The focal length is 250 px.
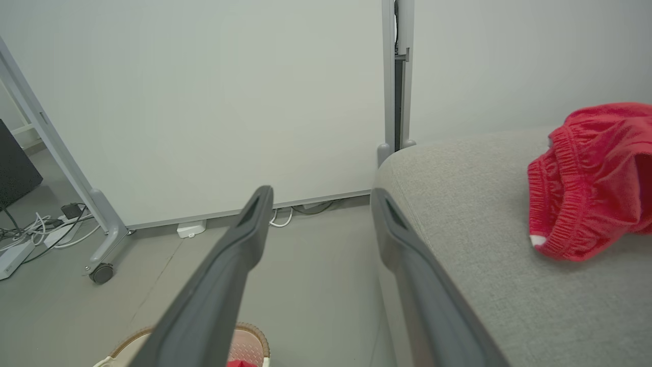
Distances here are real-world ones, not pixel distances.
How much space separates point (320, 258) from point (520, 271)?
1.854 ft

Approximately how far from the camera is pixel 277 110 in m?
0.695

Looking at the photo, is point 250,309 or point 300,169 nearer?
point 250,309

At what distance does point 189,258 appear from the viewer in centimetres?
80.2

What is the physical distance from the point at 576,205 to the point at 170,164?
895mm

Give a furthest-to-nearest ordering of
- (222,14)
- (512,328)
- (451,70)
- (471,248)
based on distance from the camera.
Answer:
(451,70) → (222,14) → (471,248) → (512,328)

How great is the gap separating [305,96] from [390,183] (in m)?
0.386

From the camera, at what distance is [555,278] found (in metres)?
0.199

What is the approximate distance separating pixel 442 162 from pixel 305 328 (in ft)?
1.509

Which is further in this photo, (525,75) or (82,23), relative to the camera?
(525,75)

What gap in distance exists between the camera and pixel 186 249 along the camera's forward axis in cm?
83.9

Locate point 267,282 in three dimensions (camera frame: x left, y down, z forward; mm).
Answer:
(155, 275, 678)

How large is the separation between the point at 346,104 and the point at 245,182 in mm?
403

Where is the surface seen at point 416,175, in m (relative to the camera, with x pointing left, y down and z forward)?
(-0.149, -0.012, 0.394)

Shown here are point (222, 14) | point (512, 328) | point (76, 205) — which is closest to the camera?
point (512, 328)

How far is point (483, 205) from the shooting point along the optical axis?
11.42 inches

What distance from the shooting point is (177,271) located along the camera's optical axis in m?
0.759

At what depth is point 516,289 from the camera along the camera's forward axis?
20.4 cm

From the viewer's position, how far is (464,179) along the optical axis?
1.125 ft

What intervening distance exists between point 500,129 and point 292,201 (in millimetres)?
708

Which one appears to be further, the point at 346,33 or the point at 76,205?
the point at 76,205

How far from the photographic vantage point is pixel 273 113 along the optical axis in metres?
0.699

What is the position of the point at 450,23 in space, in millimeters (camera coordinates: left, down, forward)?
(-316, -396, 601)
